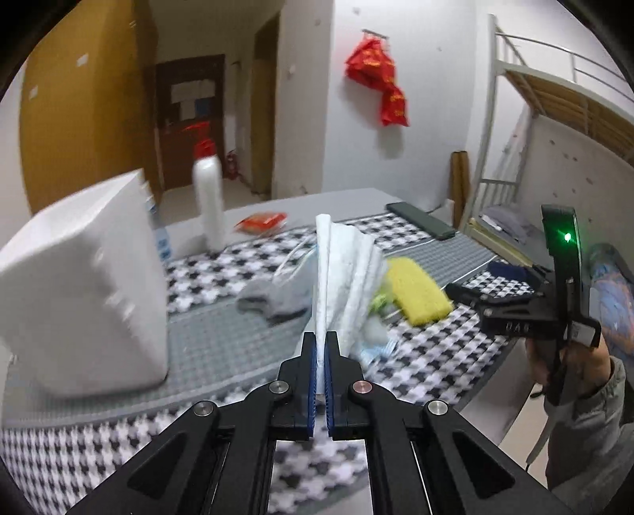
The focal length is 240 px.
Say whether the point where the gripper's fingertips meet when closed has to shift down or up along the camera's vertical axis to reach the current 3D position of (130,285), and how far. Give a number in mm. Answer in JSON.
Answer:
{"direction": "up", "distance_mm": 27}

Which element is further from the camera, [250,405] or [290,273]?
[290,273]

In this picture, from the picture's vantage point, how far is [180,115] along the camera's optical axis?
8.314ft

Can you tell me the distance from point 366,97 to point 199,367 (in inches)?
62.52

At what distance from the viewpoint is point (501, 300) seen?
0.163m

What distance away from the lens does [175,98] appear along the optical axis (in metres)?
2.335

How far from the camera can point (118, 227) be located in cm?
14.0

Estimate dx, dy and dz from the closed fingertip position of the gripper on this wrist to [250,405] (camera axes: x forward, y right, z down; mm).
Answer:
(-60, -22, 8)

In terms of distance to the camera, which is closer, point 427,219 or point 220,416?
point 220,416

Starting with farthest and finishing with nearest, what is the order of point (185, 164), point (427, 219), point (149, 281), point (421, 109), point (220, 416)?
point (185, 164)
point (421, 109)
point (427, 219)
point (149, 281)
point (220, 416)

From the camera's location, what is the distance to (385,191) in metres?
1.687

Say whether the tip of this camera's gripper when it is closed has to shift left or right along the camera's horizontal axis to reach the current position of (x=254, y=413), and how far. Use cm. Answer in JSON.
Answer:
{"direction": "left", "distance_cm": 2.0}

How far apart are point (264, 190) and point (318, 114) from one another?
1.717 m

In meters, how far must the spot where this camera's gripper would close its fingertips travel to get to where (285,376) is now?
0.043

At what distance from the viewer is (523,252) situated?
1.026m

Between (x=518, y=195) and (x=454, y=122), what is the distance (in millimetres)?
869

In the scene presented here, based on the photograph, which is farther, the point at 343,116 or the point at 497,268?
the point at 343,116

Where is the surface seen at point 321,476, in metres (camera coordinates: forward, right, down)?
(0.136, 0.002, 0.150)

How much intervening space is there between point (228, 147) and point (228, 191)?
96.0 centimetres

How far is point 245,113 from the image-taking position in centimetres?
242.1

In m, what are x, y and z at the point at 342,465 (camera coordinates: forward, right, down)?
(0.144, 0.018, 0.145)

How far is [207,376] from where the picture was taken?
20.0cm

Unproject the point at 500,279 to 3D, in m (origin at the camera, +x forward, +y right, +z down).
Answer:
(0.349, 0.325, 0.007)

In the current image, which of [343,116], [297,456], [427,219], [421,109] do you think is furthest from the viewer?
[421,109]

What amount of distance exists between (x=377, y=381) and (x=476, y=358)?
12.5cm

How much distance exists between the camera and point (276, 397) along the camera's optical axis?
75 mm

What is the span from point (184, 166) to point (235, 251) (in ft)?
11.939
